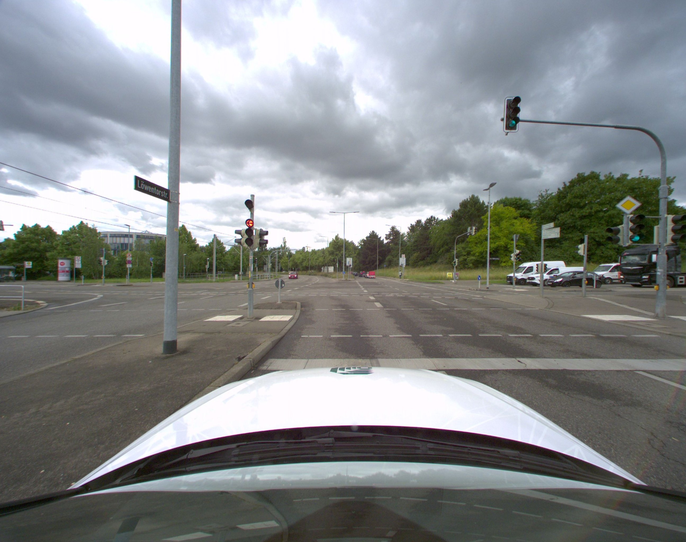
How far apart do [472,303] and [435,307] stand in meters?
2.26

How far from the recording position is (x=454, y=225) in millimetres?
56413

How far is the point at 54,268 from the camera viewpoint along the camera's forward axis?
168 feet

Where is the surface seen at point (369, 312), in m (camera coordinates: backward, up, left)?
(-9.21, -1.54, -0.79)

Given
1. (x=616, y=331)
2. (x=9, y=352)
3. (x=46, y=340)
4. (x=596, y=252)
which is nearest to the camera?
(x=9, y=352)

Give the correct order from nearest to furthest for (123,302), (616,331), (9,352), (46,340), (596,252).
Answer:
(9,352) < (46,340) < (616,331) < (123,302) < (596,252)

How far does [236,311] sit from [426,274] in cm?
4368

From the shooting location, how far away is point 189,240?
62153 mm

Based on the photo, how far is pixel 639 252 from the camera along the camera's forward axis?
22.0 metres

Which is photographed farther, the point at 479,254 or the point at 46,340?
the point at 479,254

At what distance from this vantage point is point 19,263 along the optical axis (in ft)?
169

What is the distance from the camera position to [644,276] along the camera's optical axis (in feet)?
71.0

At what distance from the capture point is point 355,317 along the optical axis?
8276mm

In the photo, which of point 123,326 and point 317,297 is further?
point 317,297

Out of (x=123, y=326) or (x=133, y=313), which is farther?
(x=133, y=313)

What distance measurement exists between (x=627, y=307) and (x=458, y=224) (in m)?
46.6

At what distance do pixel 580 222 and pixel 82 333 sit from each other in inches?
2292

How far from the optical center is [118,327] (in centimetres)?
717

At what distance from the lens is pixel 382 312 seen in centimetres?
924

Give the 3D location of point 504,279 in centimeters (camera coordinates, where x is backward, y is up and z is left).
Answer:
(-3311, -128, -2024)

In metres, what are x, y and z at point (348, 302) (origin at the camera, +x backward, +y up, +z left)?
(-12.35, -1.55, -0.03)

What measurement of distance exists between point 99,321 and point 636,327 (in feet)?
50.3

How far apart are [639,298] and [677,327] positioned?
845 cm
